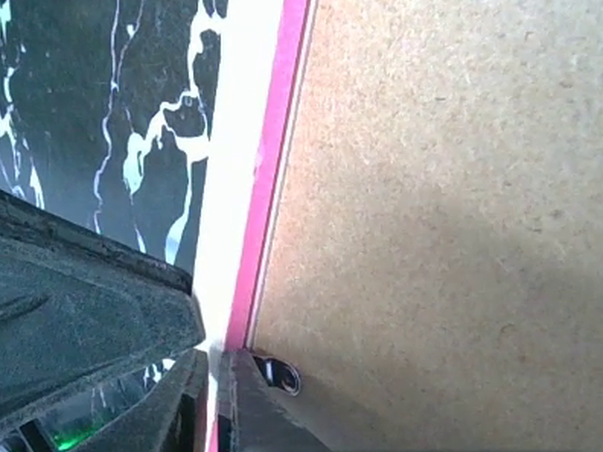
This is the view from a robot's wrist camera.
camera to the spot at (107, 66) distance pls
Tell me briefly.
Maybe 7.9 in.
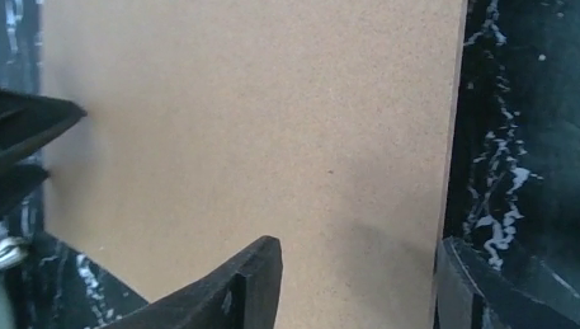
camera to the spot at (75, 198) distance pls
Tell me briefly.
Maybe 17.3 in.
